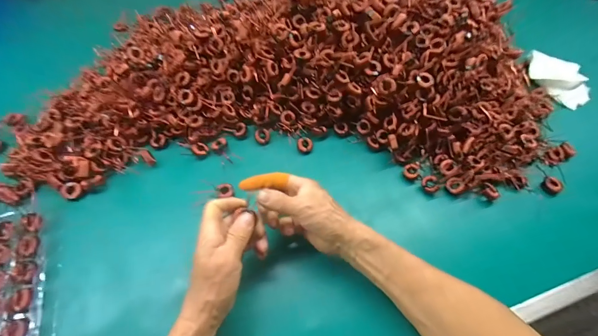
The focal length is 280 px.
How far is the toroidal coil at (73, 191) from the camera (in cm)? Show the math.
Edges: (59, 190), (83, 190)
Real span: about 3.5 cm
Span in pixels = 83 - 59 = 24 px
Depth = focal length * real span / span in pixels = 280 * 3.5 / 24 = 40.8 cm
